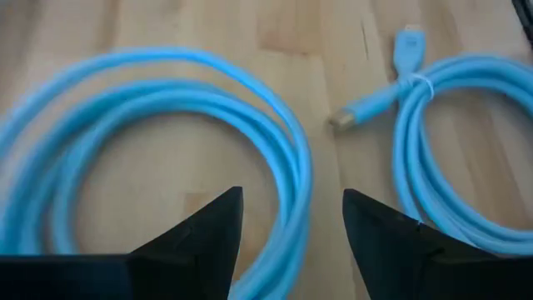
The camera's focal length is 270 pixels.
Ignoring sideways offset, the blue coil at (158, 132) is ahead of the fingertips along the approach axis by 44 millimeters.
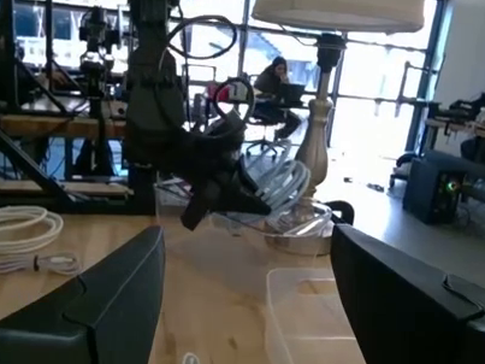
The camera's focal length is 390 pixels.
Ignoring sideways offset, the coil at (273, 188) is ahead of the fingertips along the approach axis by 417 millimeters.
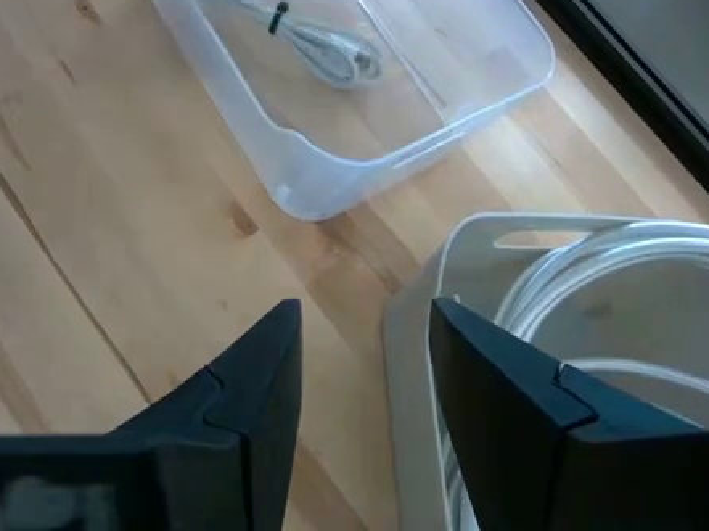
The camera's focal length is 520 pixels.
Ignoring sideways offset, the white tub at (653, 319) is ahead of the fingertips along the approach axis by 121 millimeters.
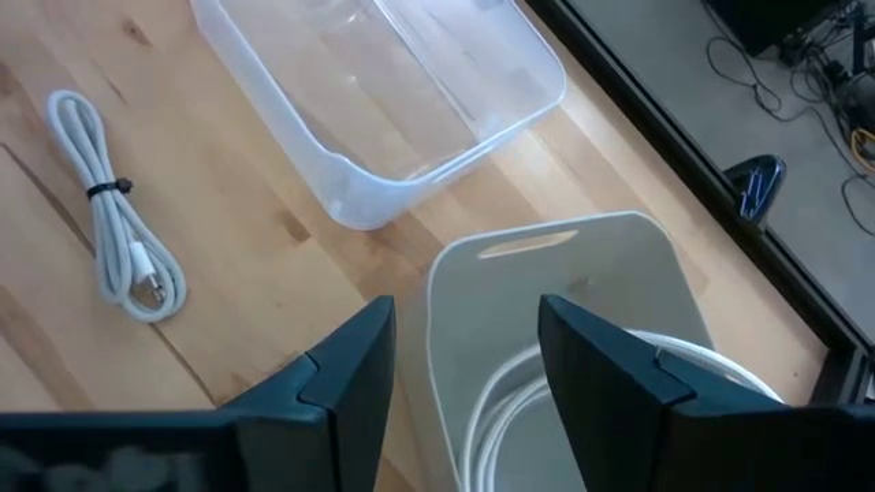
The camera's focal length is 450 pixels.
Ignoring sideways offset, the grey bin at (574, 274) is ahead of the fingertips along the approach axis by 143 millimeters.
